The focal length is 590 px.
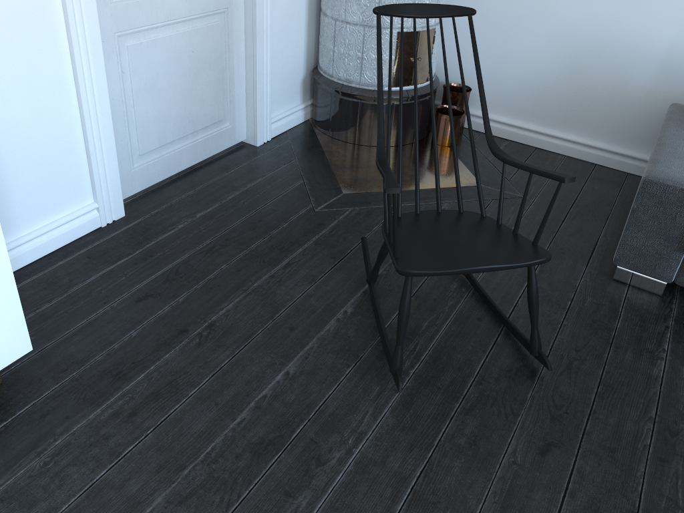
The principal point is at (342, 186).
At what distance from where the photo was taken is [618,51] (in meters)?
3.12

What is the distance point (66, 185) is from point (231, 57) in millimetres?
1084

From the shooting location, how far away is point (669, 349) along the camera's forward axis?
2.08 m

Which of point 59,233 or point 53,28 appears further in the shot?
point 59,233

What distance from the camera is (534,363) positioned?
1.98 meters

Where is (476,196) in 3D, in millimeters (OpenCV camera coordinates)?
(679, 52, 2966)

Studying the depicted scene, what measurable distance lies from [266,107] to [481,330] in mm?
1761

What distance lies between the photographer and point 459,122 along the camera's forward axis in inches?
135

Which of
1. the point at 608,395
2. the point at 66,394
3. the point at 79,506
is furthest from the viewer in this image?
the point at 608,395

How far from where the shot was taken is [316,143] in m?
3.41

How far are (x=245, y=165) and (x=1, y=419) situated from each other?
169cm

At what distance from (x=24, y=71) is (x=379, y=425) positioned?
65.5 inches

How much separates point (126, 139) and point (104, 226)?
15.4 inches

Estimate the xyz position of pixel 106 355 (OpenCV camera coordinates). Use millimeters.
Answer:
(-757, 542, 1892)

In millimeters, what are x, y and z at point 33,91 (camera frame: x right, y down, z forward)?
(-1096, -336, 2091)

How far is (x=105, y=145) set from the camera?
7.87 feet

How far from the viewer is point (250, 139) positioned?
10.9 ft

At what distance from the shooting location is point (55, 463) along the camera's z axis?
1.55 metres

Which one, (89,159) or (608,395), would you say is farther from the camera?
(89,159)

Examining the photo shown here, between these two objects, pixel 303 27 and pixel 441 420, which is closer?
pixel 441 420

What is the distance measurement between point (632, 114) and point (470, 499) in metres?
2.41

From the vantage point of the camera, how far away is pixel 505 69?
3486mm

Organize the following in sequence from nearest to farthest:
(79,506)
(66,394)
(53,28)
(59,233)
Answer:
(79,506)
(66,394)
(53,28)
(59,233)
